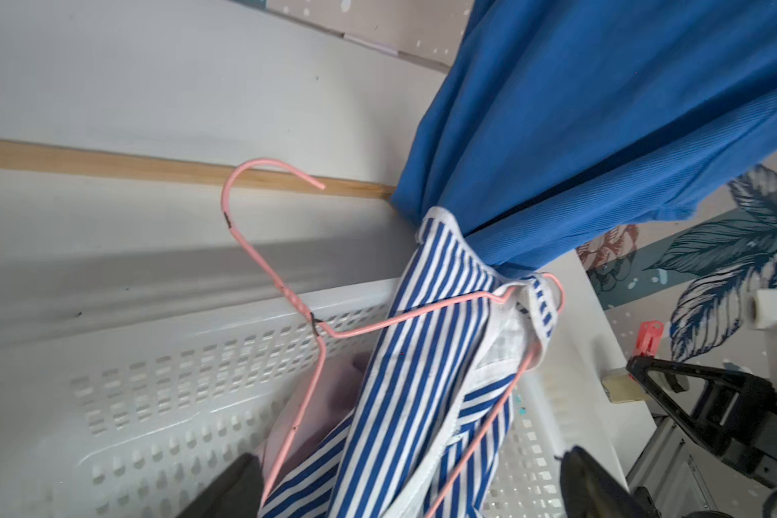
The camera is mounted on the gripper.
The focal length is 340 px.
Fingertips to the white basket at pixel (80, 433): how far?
about 19.8cm
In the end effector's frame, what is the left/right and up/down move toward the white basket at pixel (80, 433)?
left by 17.5cm, down by 6.6cm
